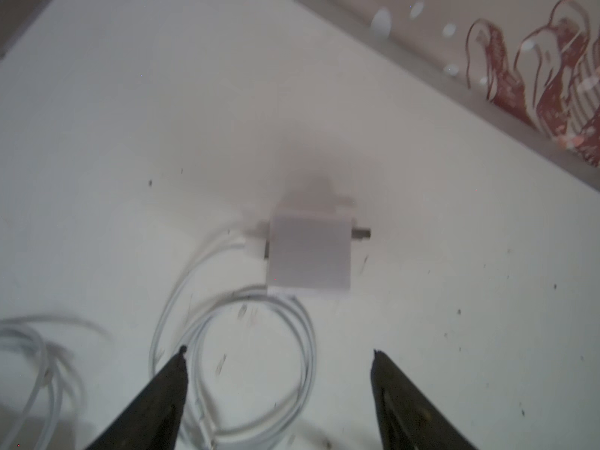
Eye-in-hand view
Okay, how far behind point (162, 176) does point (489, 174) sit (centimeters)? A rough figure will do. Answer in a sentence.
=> Point (489, 174) is 5 cm farther back.
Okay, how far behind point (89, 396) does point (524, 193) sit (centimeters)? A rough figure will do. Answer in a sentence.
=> Point (524, 193) is 7 cm farther back.
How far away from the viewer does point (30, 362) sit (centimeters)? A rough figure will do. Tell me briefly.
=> 14 cm, roughly.
